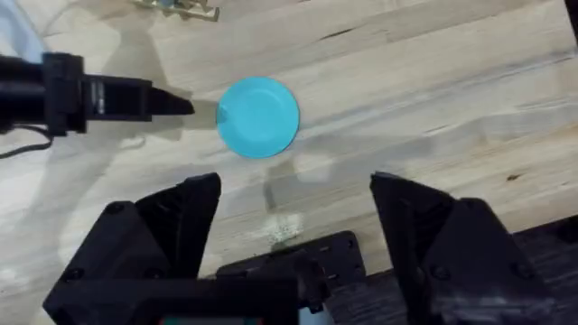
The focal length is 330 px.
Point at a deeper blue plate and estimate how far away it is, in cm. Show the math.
Location: (257, 112)
Endpoints: (217, 117), (299, 117)
Size in the image = 299 - 217 = 82 px
Real size ~ 11.5 cm
Distance = focal length * real size / size in the image = 330 * 11.5 / 82 = 46.3 cm
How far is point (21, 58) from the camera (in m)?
0.268
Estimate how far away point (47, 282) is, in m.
0.454
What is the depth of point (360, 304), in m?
1.205
